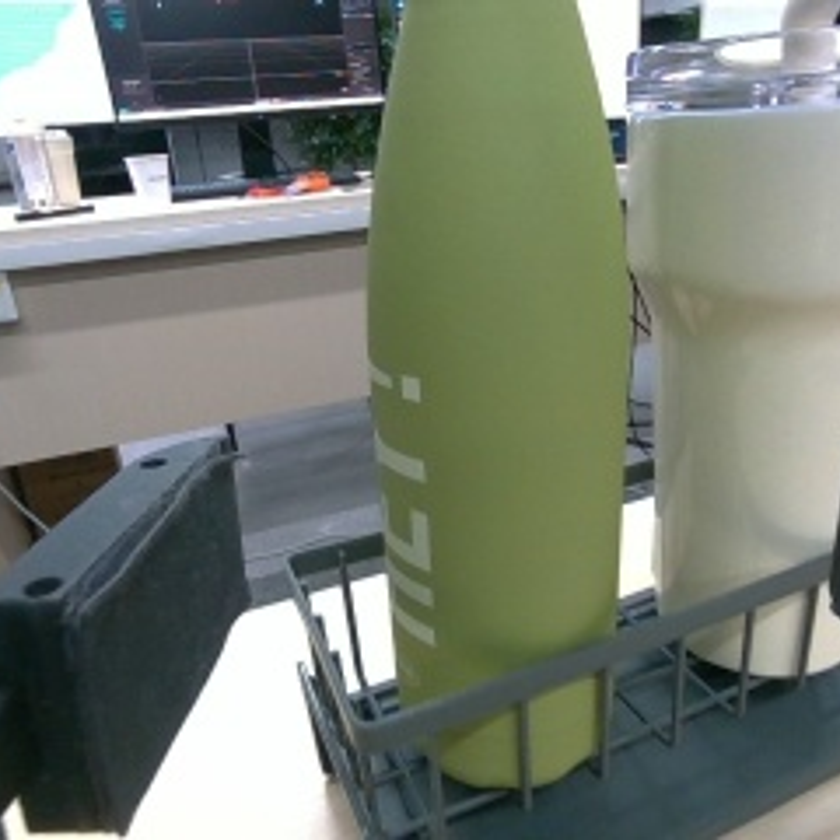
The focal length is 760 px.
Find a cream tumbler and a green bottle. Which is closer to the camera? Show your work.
Cream tumbler: pixel (785, 351), depth ~ 22.2 cm
Green bottle: pixel (491, 351), depth ~ 17.5 cm
Comparison: 17.5 < 22.2
Closer: green bottle
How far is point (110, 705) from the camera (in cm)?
7.0
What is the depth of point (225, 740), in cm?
32.2
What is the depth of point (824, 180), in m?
0.20
